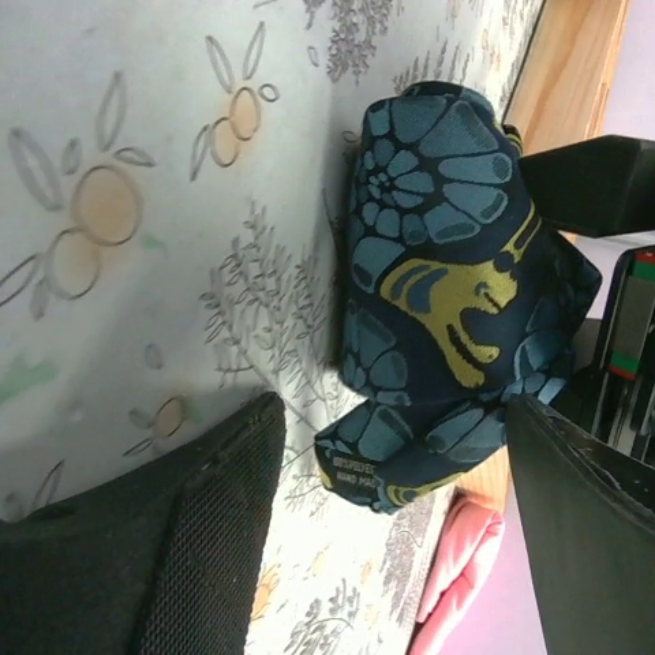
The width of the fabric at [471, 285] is 63 millimetres.
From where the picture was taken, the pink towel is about 569 millimetres away.
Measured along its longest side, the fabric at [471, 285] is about 98 millimetres.
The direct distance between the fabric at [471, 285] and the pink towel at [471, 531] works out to 476 millimetres.
